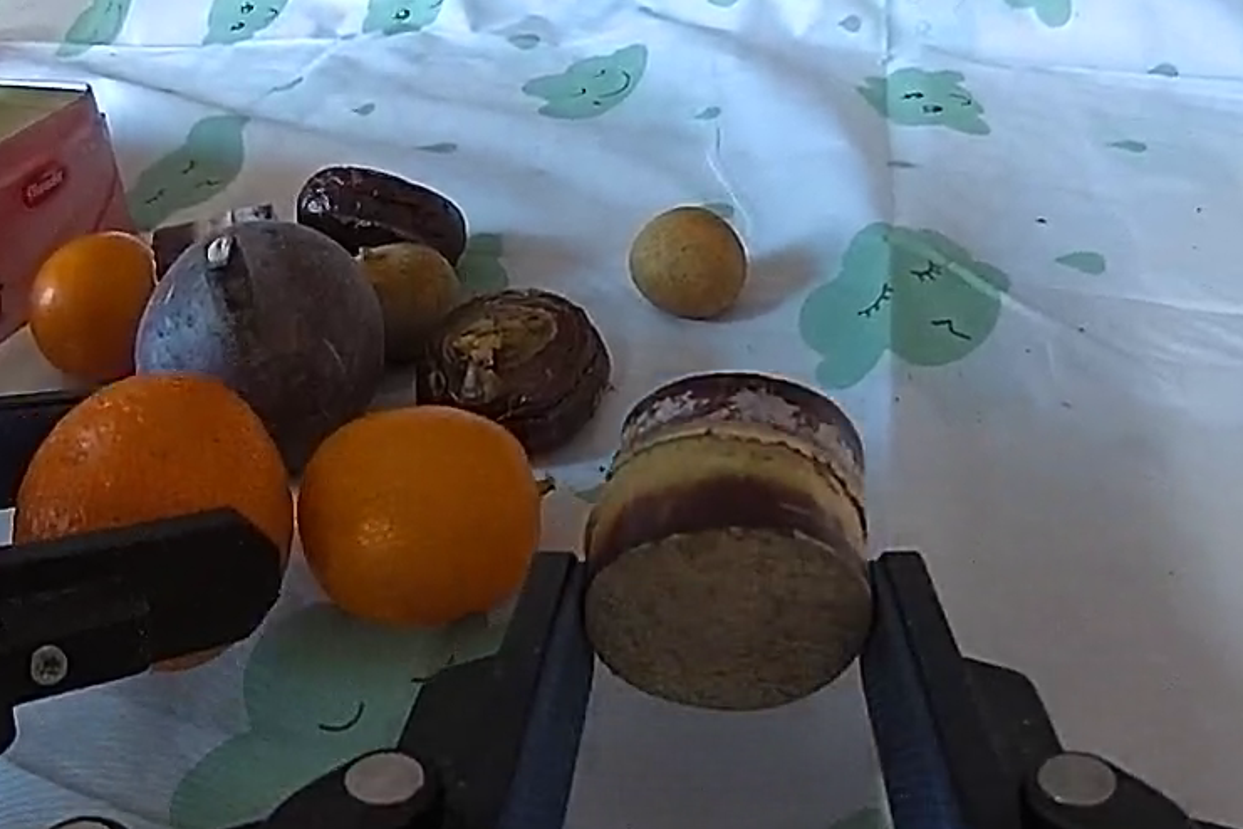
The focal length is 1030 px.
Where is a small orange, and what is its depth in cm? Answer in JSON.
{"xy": [413, 505], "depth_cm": 14.9}
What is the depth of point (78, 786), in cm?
12.6
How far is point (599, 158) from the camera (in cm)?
31.5
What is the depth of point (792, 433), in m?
0.119
